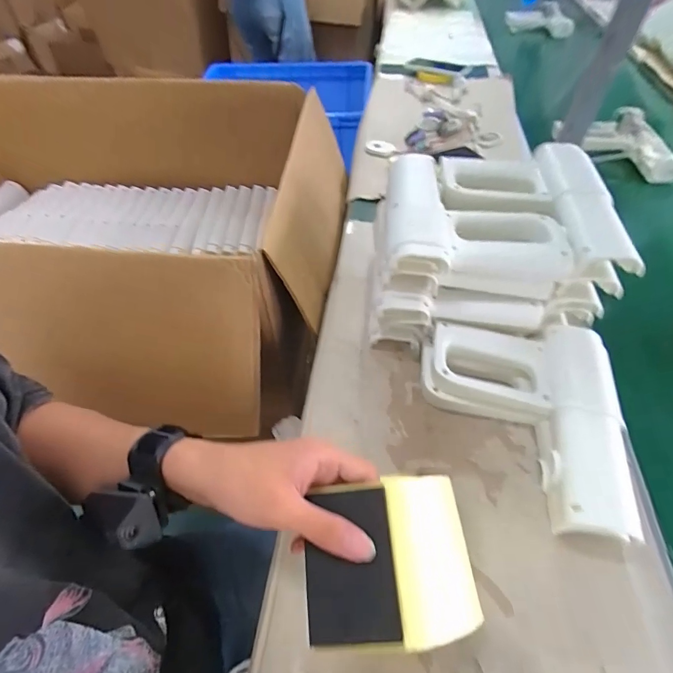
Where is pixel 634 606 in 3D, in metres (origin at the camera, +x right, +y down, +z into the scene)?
(0.243, 0.220, 0.318)

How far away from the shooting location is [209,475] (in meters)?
0.274

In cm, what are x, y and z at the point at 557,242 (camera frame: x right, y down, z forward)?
(22.3, -9.5, 39.4)

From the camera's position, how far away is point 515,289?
41.1 cm

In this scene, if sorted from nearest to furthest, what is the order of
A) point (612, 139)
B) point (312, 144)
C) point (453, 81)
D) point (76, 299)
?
point (76, 299) → point (312, 144) → point (612, 139) → point (453, 81)

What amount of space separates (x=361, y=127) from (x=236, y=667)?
1120 millimetres

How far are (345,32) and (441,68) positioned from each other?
2.860 feet

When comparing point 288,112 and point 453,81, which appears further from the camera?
point 453,81

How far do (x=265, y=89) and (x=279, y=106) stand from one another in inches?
1.38

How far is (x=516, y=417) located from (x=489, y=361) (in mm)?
66

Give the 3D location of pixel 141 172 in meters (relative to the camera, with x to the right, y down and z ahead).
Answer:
(-0.508, -0.426, 1.016)

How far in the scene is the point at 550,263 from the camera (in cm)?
38.7

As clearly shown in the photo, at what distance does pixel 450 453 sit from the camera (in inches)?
15.95

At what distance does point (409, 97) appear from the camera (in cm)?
101.4

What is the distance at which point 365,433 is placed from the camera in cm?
42.4

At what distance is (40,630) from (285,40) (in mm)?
1881

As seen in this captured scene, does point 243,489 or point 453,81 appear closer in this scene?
point 243,489

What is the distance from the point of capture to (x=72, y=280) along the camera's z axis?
41.5cm

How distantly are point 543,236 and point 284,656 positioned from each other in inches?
17.58

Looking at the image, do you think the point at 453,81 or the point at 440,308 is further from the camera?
the point at 453,81

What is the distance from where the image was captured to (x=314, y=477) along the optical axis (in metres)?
0.283

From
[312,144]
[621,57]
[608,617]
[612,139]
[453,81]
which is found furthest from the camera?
[453,81]

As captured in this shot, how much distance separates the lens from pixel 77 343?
0.434m
